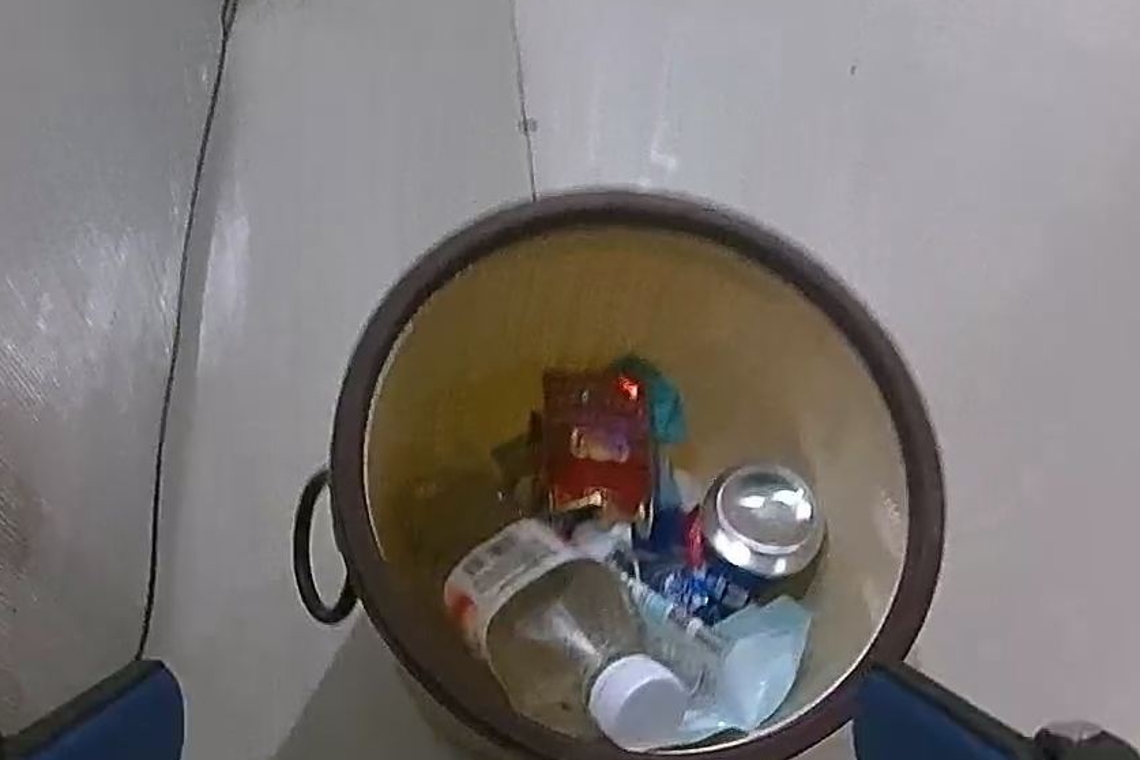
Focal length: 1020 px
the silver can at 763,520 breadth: 2.3 inches
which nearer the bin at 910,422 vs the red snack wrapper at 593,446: the bin
